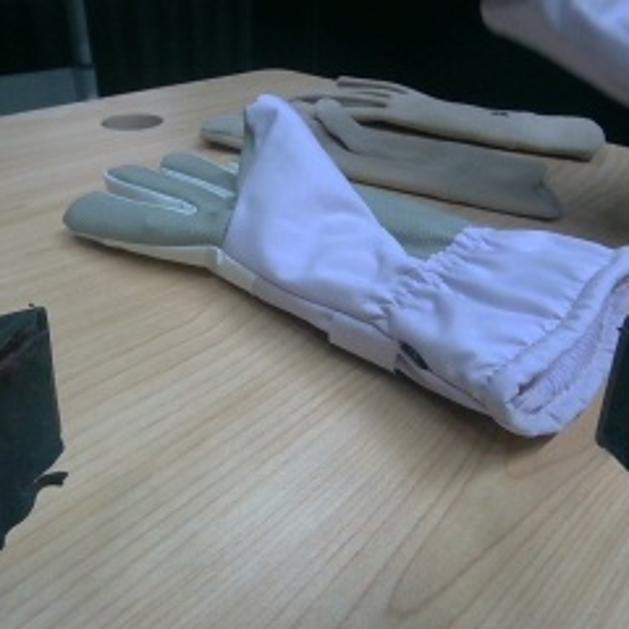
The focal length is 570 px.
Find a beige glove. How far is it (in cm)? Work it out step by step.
Location: (559, 137)
Edges: (317, 92), (600, 144)
Span in pixels = sqrt((600 - 317)^2 + (144 - 92)^2) = 288 px
Real span ≈ 22.9 cm
Distance from the camera = focal length * real span / span in pixels = 570 * 22.9 / 288 = 45.3 cm
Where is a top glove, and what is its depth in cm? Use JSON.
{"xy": [488, 321], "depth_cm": 17.5}
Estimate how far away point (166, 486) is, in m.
0.161
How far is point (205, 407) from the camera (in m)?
0.188
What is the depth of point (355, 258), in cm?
21.2
